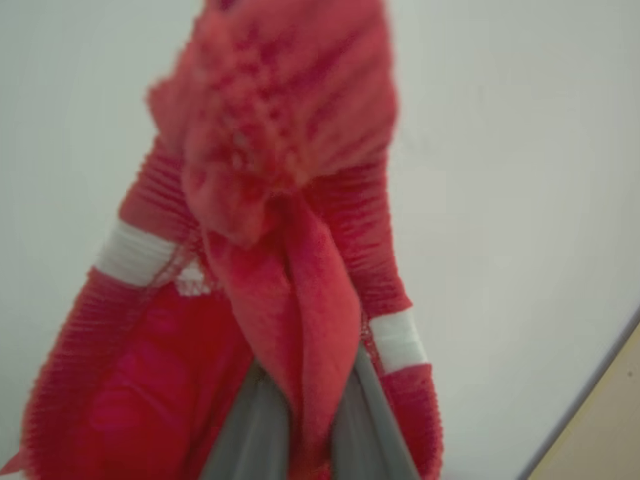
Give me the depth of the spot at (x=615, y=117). 0.425 m
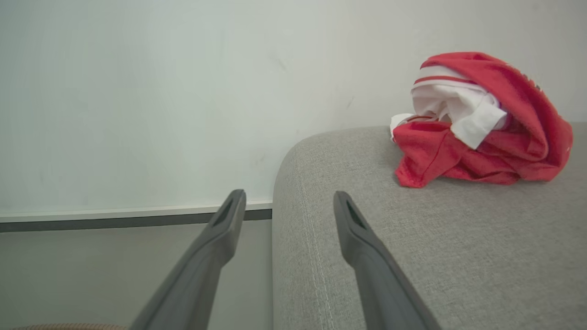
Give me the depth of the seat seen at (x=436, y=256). 0.164 m
